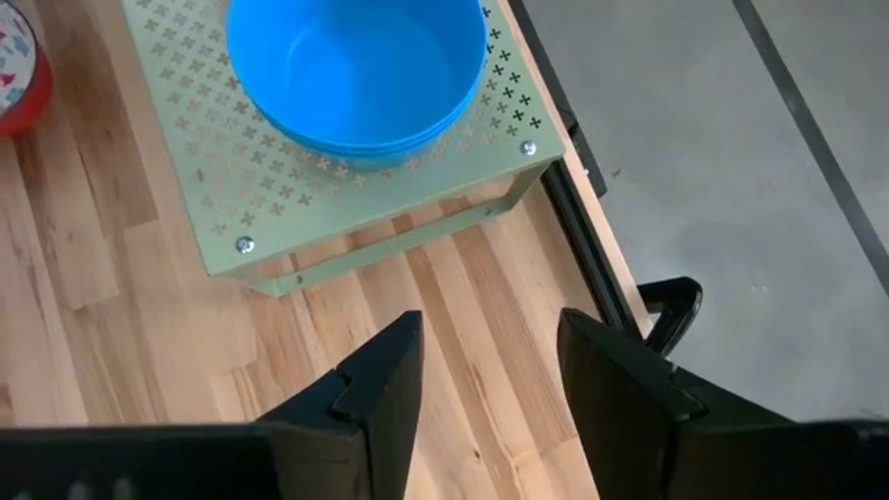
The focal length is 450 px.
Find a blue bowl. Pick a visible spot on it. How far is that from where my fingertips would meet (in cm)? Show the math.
Where the fingertips would meet: pixel (494, 327), depth ≈ 10.9 cm
Blue bowl: pixel (359, 68), depth ≈ 25.0 cm
Forward = object depth − fingertip depth = 25.0 − 10.9 = 14.1 cm
Right of the fingertips ≈ -6.2 cm
Down from the fingertips ≈ -12.0 cm
Distance = √(forward² + right² + down²) = √(14.1² + (-6.2)² + (-12.0)²) = 19.5 cm
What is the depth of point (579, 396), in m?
0.090
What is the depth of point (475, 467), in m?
0.364
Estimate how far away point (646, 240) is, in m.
1.330
